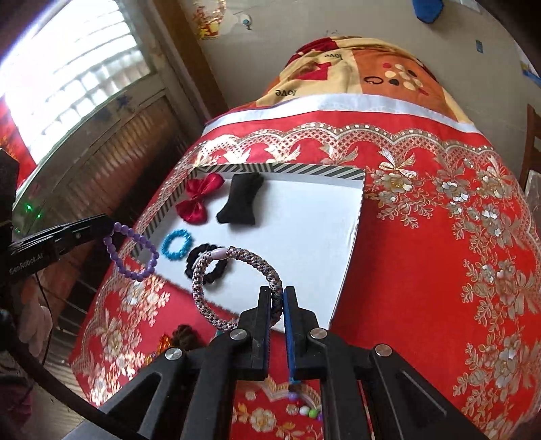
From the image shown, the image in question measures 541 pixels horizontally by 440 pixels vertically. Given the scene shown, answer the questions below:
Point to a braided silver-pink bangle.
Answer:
(233, 288)

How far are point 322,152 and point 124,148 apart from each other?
54.8 centimetres

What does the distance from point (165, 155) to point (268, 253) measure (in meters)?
0.58

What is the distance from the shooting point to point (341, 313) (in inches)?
7.81

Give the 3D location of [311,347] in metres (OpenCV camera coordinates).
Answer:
(0.016, 0.044, 0.076)

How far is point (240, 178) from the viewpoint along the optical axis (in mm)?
331

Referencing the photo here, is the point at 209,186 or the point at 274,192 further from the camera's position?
the point at 209,186

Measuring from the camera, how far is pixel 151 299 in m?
0.28

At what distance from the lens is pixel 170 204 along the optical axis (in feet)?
1.19

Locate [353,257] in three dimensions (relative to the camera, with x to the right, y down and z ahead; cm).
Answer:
(9.4, 2.0, 23.0)

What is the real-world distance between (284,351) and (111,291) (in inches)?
14.23

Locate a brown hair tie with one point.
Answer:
(184, 334)

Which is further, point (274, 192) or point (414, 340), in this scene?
point (274, 192)

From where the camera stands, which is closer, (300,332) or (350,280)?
(300,332)

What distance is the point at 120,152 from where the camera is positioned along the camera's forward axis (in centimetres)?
45.0

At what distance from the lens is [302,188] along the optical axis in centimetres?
31.5

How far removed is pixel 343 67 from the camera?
0.38 meters

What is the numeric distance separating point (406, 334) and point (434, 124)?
0.39 metres

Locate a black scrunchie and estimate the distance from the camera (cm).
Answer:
(216, 275), 26.0 cm

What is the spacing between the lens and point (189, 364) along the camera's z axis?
0.214 ft
